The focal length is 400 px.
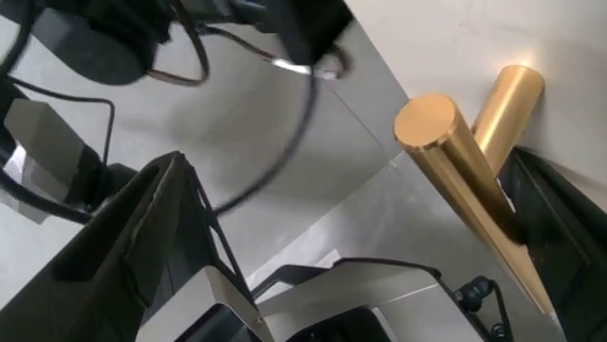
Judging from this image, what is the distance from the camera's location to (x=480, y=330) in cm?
66.9

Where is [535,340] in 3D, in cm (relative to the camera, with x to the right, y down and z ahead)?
(37.4, 27.3, 63.3)

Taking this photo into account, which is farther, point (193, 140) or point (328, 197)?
point (328, 197)

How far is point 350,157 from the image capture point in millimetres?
833

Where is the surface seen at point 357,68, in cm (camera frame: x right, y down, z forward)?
(9.5, -18.0, 70.0)

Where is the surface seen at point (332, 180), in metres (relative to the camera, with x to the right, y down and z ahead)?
(0.065, 0.021, 0.870)

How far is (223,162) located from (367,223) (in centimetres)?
36.7

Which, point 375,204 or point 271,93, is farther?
point 375,204

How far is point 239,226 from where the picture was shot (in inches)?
34.95

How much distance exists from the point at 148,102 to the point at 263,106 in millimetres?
182

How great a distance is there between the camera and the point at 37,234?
74.1 centimetres

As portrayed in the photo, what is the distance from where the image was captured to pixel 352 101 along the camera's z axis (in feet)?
2.411

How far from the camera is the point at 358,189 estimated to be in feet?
2.998

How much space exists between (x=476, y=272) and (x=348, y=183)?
0.315 m

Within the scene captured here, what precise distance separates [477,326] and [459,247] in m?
0.150

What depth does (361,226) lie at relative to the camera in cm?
93.0

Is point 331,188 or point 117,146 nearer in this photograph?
point 117,146

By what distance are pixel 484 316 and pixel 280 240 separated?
469 millimetres

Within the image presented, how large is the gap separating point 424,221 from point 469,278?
14.7 cm

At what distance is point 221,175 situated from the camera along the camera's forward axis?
0.775m

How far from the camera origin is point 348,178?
877mm
